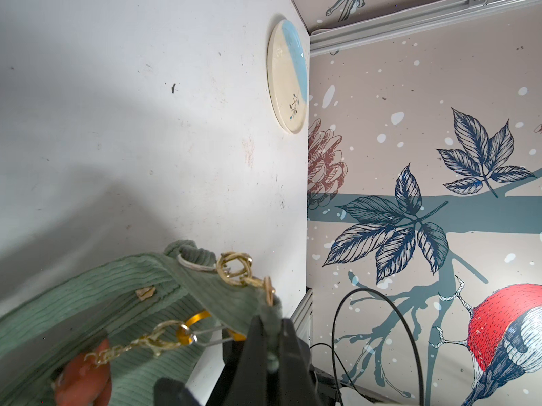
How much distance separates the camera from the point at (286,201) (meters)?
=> around 0.525 m
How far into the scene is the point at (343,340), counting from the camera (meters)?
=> around 0.750 m
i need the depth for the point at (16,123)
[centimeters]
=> around 13.4 cm
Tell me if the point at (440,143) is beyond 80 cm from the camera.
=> no
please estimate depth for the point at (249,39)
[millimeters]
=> around 356 mm
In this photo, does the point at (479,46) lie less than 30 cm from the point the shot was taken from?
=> no
